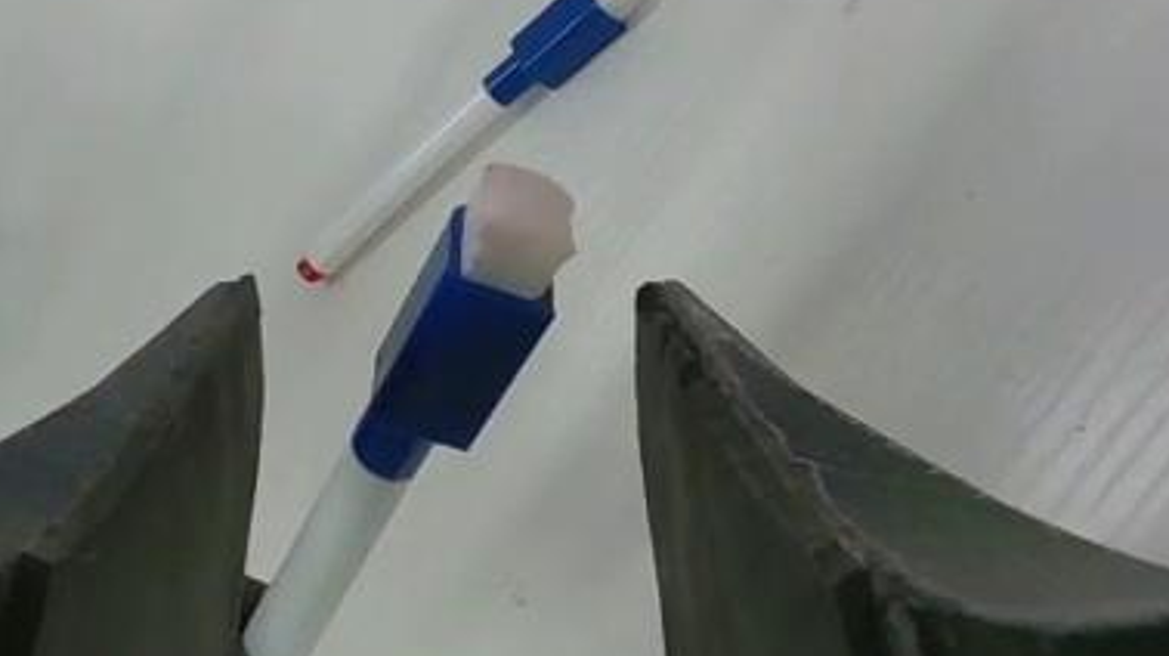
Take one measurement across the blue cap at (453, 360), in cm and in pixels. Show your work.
Actual size ≈ 1.3 cm
Opposite edges: (393, 328), (505, 388)
Size in pixels = √((505 − 393)² + (388 − 328)²) = 127 px
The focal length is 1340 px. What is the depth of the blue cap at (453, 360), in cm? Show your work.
Distance from the camera = focal length × actual size / size in pixels = 1340 × 1.3 / 127 = 13.7 cm
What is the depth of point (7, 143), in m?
0.492
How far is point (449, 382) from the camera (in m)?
0.141
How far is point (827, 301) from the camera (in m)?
0.251
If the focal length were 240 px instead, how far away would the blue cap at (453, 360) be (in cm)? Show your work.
Distance from the camera = focal length × actual size / size in pixels = 240 × 1.3 / 127 = 2.5 cm
